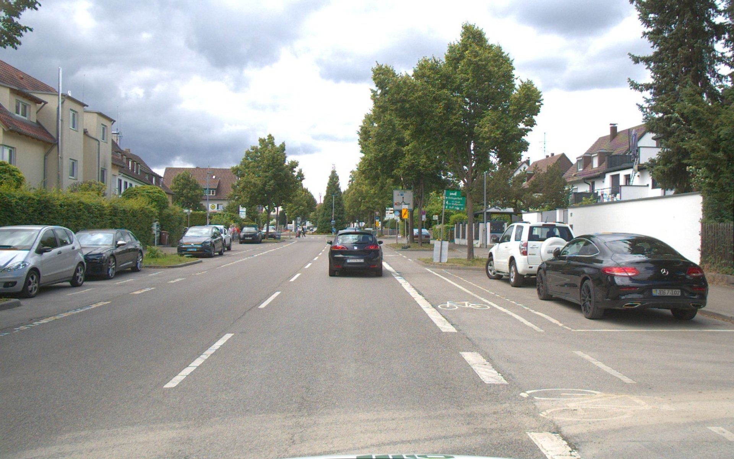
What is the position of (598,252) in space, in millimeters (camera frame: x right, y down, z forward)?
(3913, 445, 10701)

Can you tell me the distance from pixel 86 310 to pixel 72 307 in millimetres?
690

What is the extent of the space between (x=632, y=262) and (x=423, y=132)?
627 inches

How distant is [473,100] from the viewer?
24869mm

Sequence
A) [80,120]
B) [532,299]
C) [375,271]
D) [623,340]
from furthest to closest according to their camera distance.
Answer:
[80,120]
[375,271]
[532,299]
[623,340]

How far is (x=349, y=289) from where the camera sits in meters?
15.5

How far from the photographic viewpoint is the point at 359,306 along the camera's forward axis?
1210 centimetres

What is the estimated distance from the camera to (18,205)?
21.7 meters

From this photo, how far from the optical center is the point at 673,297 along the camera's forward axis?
962 centimetres

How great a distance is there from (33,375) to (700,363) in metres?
7.29

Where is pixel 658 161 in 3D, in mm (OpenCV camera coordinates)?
(9920, -2134, 21427)

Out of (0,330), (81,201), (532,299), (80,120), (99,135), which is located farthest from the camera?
(99,135)

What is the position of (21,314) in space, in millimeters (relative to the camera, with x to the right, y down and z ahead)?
(-6430, 1544, 11301)

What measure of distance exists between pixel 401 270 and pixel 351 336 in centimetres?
1353

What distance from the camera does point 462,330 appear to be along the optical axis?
931 centimetres

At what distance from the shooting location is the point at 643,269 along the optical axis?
9242 mm

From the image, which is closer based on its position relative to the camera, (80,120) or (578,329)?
(578,329)

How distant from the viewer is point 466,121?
26.1 metres

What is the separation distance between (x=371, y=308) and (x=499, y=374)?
5504 millimetres

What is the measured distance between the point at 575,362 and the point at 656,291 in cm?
282

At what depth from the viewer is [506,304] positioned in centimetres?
1235

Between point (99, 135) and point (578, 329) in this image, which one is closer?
point (578, 329)
